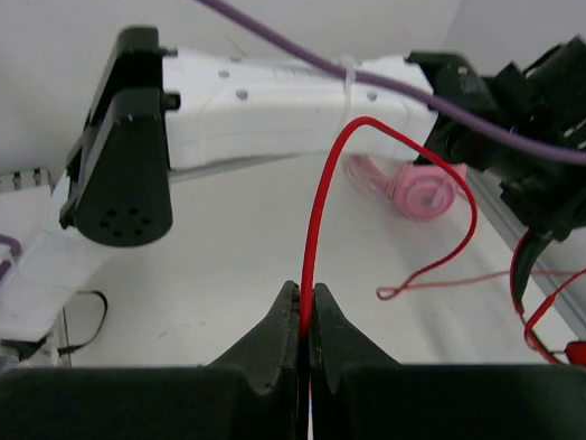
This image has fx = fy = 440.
[INFO] camera proximity the spot at (64, 183) vs the pink headphones at (422, 189): The spot at (64, 183)
[INFO] direct distance the pink headphones at (422, 189)–the spot at (399, 226): 0.081 metres
[INFO] the spot at (433, 254) camera range: 0.717 metres
[INFO] range to the spot at (276, 217): 0.735 metres
[INFO] camera range to the spot at (582, 123): 0.345 metres
[INFO] deeper of the spot at (291, 82) and the spot at (289, 275): The spot at (289, 275)
